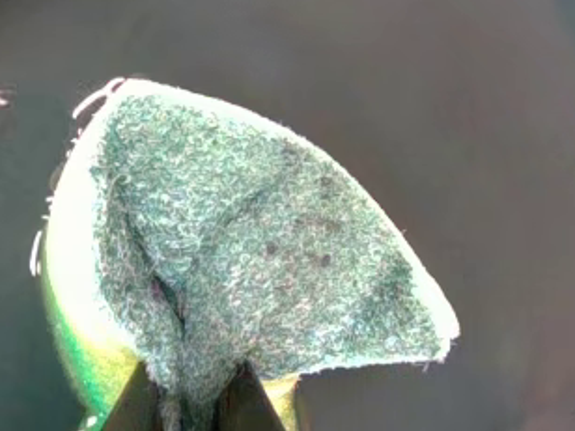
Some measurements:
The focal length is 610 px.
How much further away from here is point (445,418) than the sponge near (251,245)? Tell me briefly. It's 1.8 inches farther away.
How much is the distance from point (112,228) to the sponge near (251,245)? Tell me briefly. About 0.8 inches apart.
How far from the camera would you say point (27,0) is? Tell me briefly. 3.8 inches from the camera.
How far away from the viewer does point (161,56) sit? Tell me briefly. It's 4.2 inches away.
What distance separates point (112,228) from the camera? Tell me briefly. About 3.4 inches from the camera.
